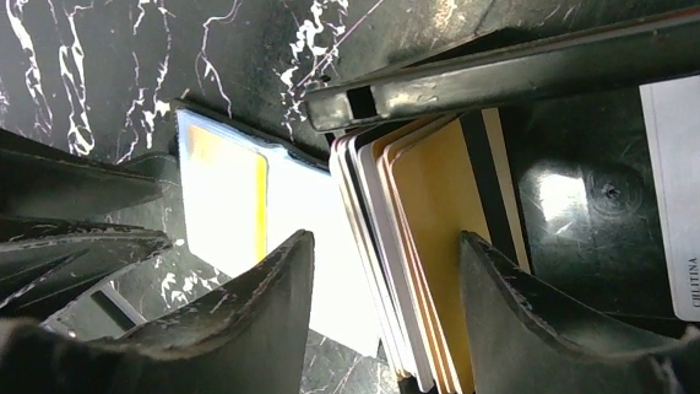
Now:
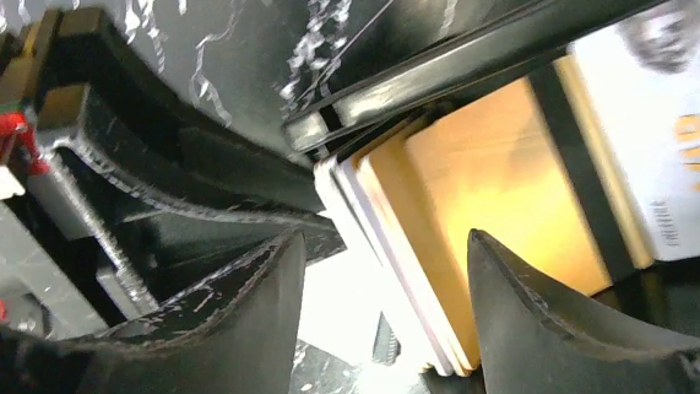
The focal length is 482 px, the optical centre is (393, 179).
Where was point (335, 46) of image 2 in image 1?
[336, 32]
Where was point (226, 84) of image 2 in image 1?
[228, 66]
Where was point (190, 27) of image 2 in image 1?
[196, 7]
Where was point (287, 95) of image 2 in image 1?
[287, 80]
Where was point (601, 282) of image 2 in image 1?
hidden
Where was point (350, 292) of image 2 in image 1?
[339, 290]
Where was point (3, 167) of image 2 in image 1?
out of view
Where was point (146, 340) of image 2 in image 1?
on the gripper
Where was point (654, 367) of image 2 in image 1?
on the gripper
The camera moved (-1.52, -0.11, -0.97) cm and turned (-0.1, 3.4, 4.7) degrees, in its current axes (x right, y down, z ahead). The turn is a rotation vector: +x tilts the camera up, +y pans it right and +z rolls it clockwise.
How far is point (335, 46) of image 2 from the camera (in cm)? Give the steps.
In image 1: (336, 32)
Lens distortion: small
Corrected for the turn = (336, 32) rotated by (0.1, -3.4, -4.7) degrees = (295, 36)
Shift in x = 295 - 335 = -40 px
Pixels from centre = 295 - 393 = -98 px
Depth = (focal length * move right - pixels from centre * move ahead) / shift = (482 * (-1.52) - (-98) * (-0.97)) / (-40) = (-732.64 - 95.06) / (-40) = -827.7 / (-40) = 20.7 cm
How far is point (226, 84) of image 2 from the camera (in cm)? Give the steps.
In image 1: (228, 66)
Lens distortion: small
Corrected for the turn = (228, 66) rotated by (0.1, -3.4, -4.7) degrees = (186, 78)
Shift in x = 186 - 226 = -40 px
Pixels from centre = 186 - 393 = -207 px
Depth = (focal length * move right - pixels from centre * move ahead) / shift = (482 * (-1.52) - (-207) * (-0.97)) / (-40) = (-732.64 - 200.79) / (-40) = -933.43 / (-40) = 23.3 cm
